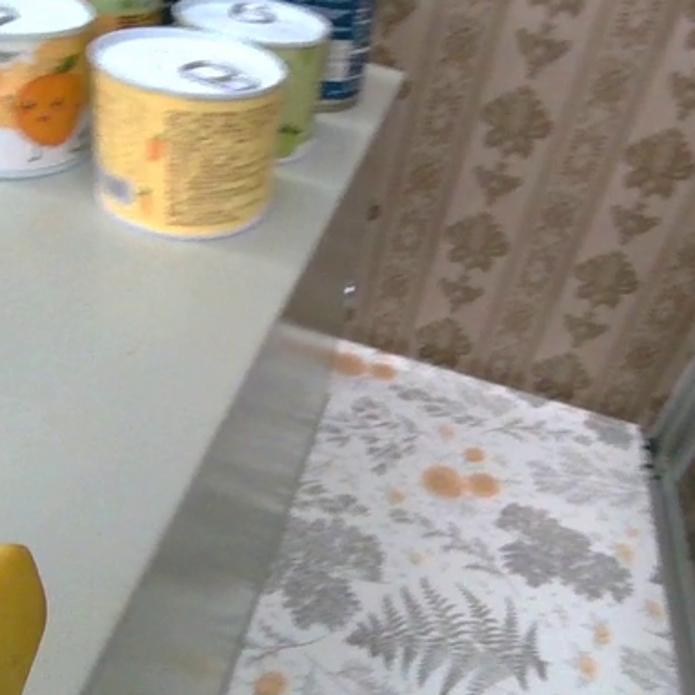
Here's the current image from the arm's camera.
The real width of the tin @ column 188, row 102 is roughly 2.7 in.
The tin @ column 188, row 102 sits 10.1 in from the camera.
